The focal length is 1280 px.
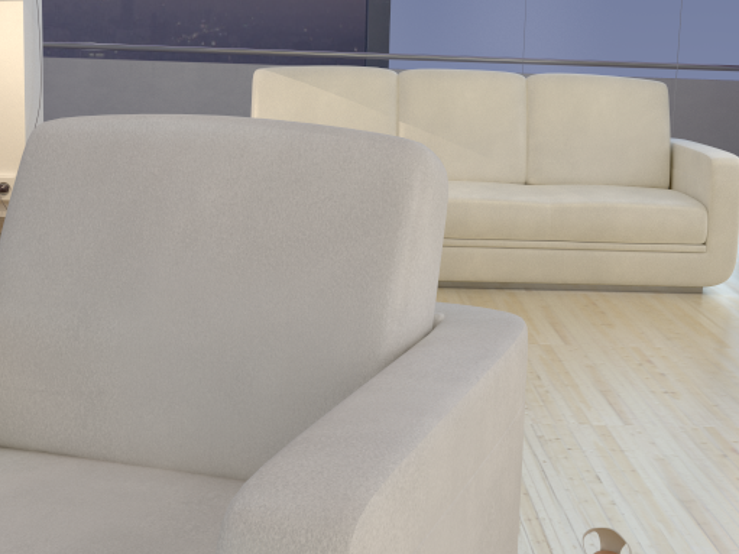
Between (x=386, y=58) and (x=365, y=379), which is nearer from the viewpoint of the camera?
(x=365, y=379)

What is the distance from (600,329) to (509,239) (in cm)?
75

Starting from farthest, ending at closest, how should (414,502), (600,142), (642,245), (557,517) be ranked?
(600,142), (642,245), (557,517), (414,502)

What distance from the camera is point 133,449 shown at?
1.78 m

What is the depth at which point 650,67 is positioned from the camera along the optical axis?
8.15 meters

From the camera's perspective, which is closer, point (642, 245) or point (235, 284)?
point (235, 284)

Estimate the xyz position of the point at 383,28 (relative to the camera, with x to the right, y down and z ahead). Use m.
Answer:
(0.09, -1.57, 8.07)

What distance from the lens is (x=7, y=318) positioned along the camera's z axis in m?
1.85

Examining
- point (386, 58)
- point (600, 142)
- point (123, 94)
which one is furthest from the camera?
point (123, 94)

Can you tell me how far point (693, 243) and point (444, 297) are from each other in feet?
3.45

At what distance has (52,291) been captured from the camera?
1.83 meters

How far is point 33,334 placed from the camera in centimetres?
183

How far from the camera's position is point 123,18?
12927mm

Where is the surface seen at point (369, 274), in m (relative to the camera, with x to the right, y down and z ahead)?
(0.00, 0.00, 1.71)

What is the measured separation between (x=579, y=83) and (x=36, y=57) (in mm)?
2415

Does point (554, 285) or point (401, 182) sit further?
point (554, 285)

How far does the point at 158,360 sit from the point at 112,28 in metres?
11.6

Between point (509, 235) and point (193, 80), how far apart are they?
15.2 ft

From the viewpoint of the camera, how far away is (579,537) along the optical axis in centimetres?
259

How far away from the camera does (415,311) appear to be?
175cm

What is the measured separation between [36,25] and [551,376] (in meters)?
3.10

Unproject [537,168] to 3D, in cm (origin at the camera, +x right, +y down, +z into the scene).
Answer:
(74, -48, 563)

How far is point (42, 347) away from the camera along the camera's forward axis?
183 cm
